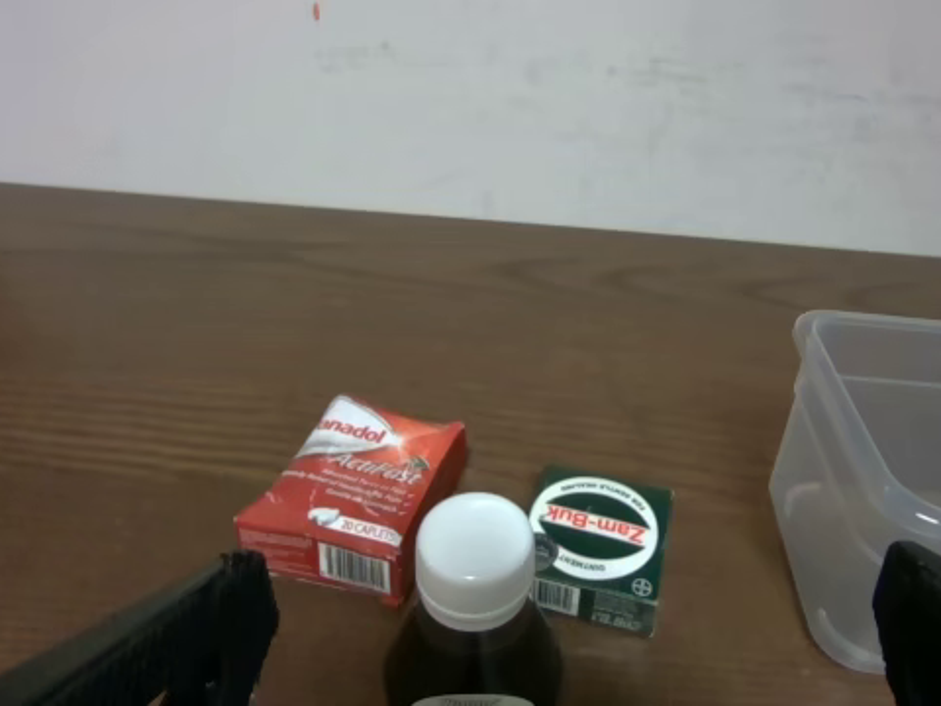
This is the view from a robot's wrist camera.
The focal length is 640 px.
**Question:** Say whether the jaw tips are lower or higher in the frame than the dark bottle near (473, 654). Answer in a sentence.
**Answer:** The jaw tips are higher in the frame.

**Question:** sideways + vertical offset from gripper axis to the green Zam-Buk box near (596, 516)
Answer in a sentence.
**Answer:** Go 2 cm to the right and 11 cm down.

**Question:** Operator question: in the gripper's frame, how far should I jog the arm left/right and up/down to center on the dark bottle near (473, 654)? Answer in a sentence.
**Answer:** The in-plane displacement from the gripper axis to the dark bottle near (473, 654) amounts to 2 cm to the left and 7 cm down.

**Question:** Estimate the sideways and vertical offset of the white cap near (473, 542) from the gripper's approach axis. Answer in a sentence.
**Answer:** To center the white cap near (473, 542) on the tool axis, the gripper moves 2 cm to the left and 4 cm down.

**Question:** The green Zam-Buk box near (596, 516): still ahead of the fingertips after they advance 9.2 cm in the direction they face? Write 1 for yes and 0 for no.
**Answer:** 1

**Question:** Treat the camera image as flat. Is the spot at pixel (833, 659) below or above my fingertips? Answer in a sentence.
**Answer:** In the camera image, the spot at pixel (833, 659) is below the fingertips.

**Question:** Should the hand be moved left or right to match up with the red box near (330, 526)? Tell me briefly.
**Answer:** Left.

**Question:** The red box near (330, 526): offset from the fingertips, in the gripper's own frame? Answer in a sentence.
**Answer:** In the end effector's own frame, reaching the red box near (330, 526) takes a move of 9 cm to the left, 10 cm down and 13 cm forward.

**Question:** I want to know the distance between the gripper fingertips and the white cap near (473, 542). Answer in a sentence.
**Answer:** Distance is 7 cm.

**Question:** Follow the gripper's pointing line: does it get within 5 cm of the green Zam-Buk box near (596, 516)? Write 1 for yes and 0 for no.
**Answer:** 0

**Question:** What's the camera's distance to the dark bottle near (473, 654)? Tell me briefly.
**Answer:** Roughly 16 cm.

